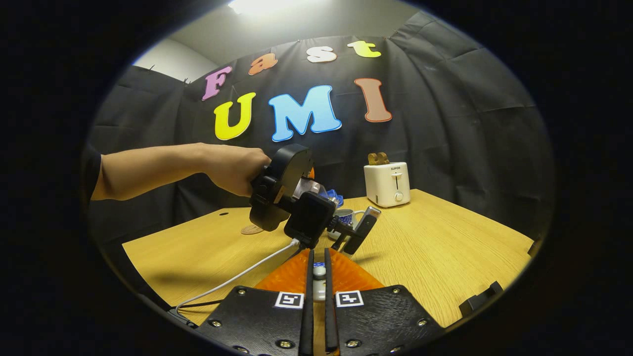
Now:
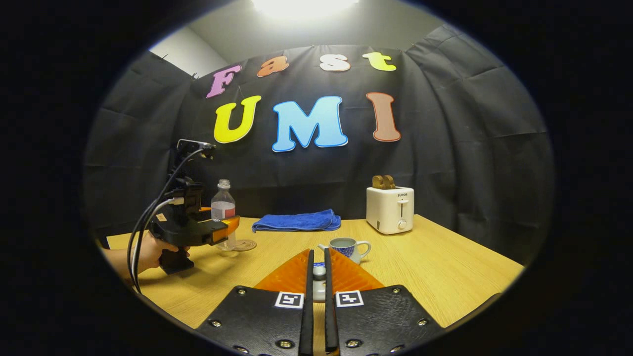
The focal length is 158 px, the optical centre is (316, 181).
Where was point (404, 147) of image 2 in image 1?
[397, 125]
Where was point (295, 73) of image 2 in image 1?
[285, 68]
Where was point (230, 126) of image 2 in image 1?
[230, 124]
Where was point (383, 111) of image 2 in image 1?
[372, 95]
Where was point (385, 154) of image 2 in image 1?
[379, 133]
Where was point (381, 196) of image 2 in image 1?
[376, 171]
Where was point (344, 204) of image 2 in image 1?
[345, 184]
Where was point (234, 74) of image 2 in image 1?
[226, 75]
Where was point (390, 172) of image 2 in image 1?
[385, 149]
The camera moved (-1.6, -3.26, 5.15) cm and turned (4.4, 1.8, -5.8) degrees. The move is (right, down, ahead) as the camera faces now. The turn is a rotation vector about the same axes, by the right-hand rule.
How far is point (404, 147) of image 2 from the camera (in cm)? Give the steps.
In image 1: (397, 125)
Lens distortion: too large to triangulate
Depth by eye: about 67.3 cm
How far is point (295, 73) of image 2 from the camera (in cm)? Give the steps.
In image 1: (285, 68)
Lens distortion: too large to triangulate
Depth by eye: about 74.3 cm
